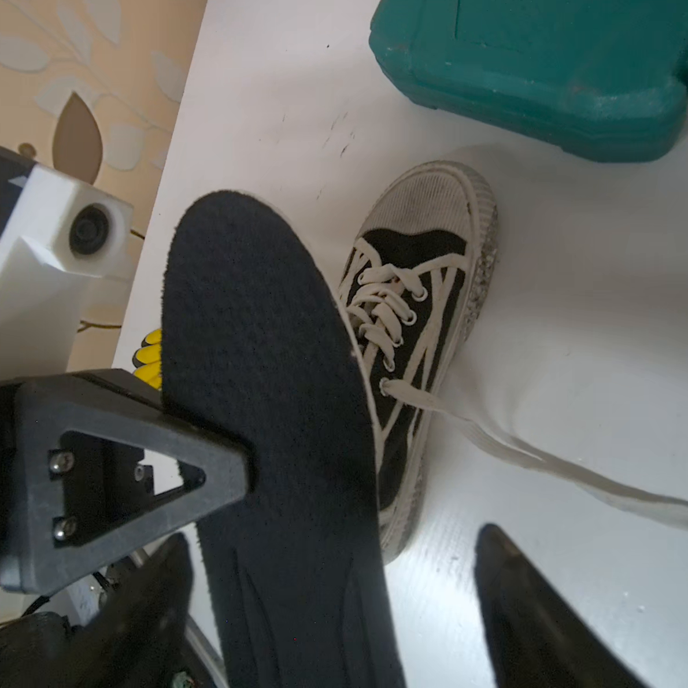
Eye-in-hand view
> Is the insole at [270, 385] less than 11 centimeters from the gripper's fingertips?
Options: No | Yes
Yes
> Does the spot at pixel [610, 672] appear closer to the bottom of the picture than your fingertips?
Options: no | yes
yes
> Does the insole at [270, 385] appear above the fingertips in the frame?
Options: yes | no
yes
